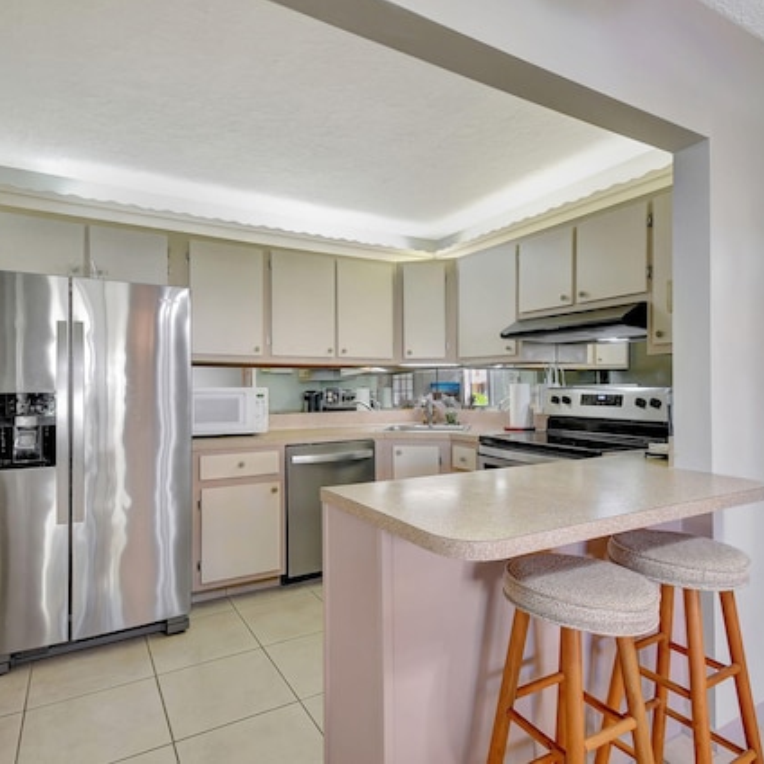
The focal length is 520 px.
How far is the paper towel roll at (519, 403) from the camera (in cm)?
335.0
